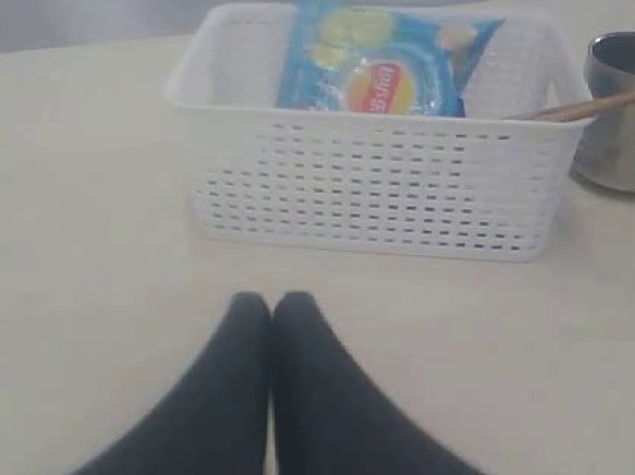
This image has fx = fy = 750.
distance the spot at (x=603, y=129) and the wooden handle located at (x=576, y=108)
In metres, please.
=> It's about 0.072 metres.
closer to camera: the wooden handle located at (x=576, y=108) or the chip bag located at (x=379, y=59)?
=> The wooden handle is nearer.
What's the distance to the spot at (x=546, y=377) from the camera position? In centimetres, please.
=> 35.8 centimetres or so.
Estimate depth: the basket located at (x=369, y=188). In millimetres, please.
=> Roughly 395 millimetres from the viewpoint.
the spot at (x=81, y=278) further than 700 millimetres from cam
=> No
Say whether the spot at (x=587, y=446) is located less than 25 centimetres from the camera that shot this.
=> No
